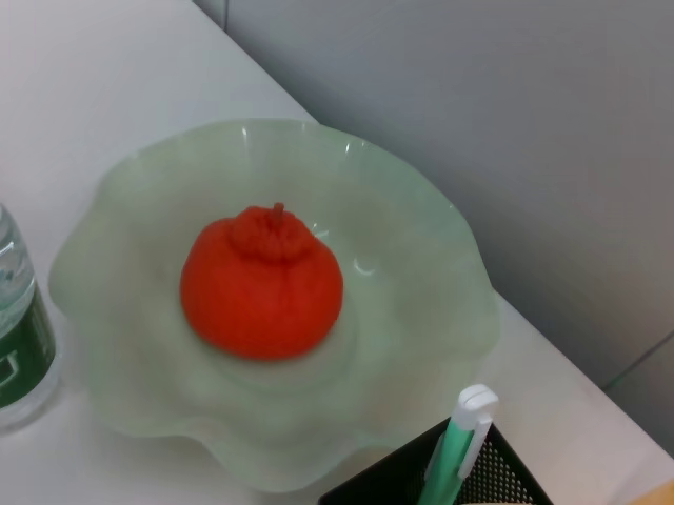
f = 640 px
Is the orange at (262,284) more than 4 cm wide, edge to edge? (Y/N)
Y
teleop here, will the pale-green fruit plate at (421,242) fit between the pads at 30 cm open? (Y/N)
Y
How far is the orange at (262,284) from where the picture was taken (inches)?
Seen from the camera, the orange at (262,284) lies at a depth of 12.5 in.
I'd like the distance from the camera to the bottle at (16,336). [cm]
From the lens, the bottle at (16,336) is about 25.3 cm away.
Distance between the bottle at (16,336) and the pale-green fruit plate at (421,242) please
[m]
Taking depth into account, the bottle at (16,336) and the pale-green fruit plate at (421,242) are 0.216 m apart.
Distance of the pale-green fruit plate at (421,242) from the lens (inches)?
The depth of the pale-green fruit plate at (421,242) is 14.7 in.
